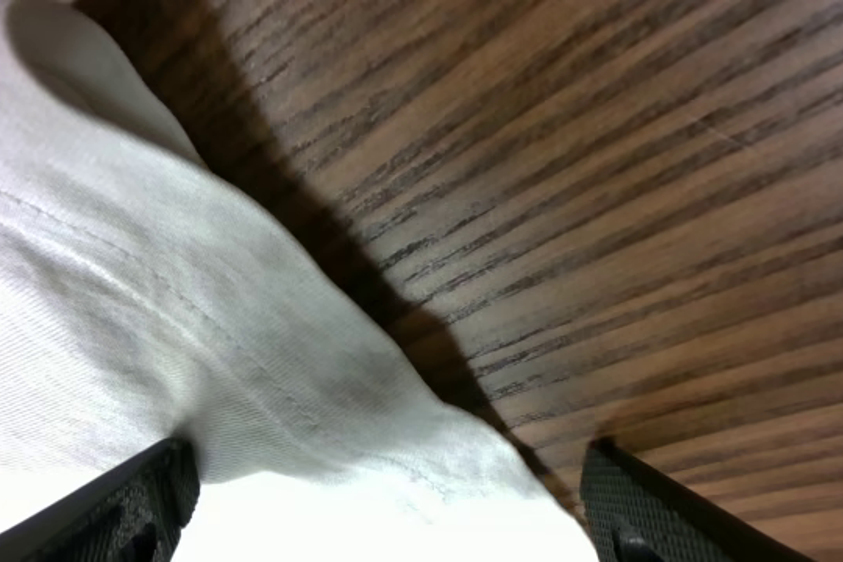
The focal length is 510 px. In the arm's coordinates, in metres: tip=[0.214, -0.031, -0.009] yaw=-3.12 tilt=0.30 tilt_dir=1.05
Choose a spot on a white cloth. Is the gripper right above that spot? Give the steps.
White cloth: pixel (122, 319)
Spot straight below the gripper: (389, 465)
Error right in the image ≈ -0.040 m
Error up in the image ≈ 0.035 m
Image right, in the arm's axes = (cos(yaw), sin(yaw)) = (cos(-3.12), sin(-3.12)) = (-1.000, -0.022)
Image up, in the arm's axes = (-sin(yaw), cos(yaw)) = (0.022, -1.000)
Move = error right × image right + error up × image up = -0.040 × (-1.000, -0.022) + 0.035 × (0.022, -1.000) = (0.041, -0.034) m
Goal = tip + move = (0.214, -0.031) + (0.041, -0.034) = (0.255, -0.065) m
Length of the move = √(0.041² + (-0.034)²) = 0.053 m
Lined up (within 0.02 m)? 0.053 ≥ 0.02, so no
